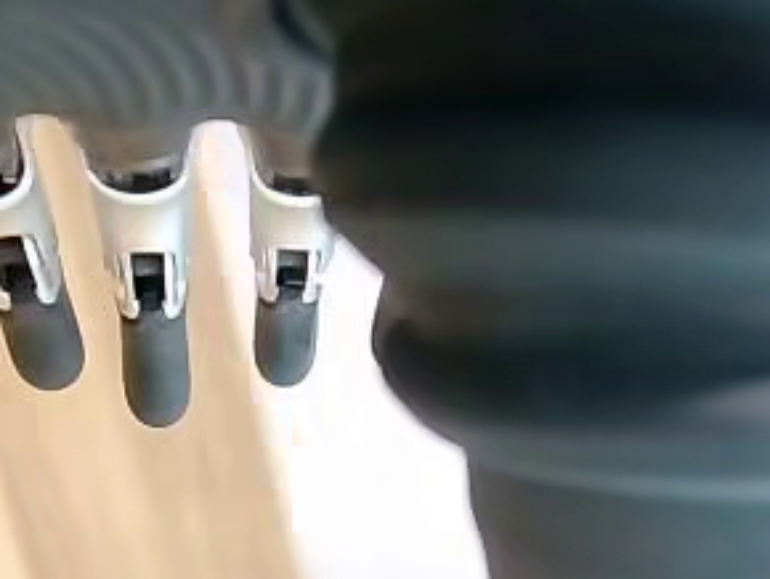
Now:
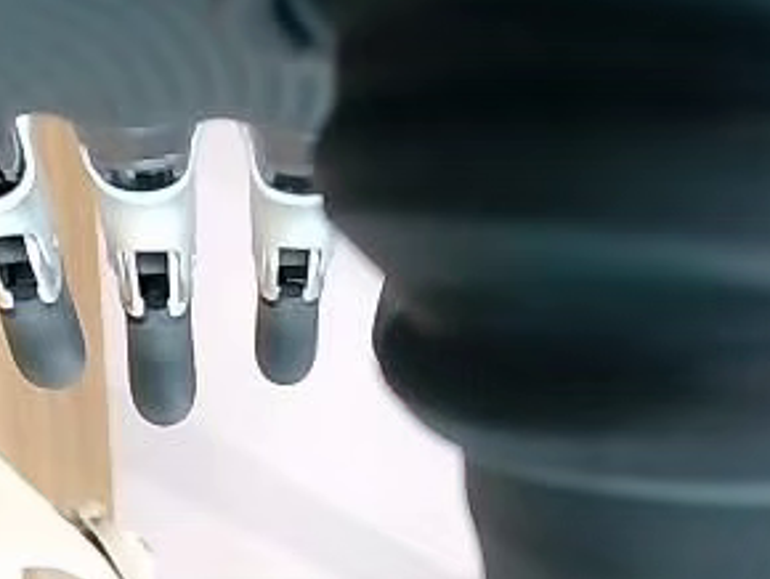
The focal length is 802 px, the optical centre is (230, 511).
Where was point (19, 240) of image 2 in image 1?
on the gripper
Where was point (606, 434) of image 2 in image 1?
on the gripper
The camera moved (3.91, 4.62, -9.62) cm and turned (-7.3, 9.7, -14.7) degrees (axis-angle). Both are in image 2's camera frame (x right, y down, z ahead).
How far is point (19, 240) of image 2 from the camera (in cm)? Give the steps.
In image 1: it moves with the camera, so can't triangulate
Estimated depth: about 11.2 cm
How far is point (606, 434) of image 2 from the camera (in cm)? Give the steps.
In image 1: it moves with the camera, so can't triangulate
Estimated depth: about 4.7 cm
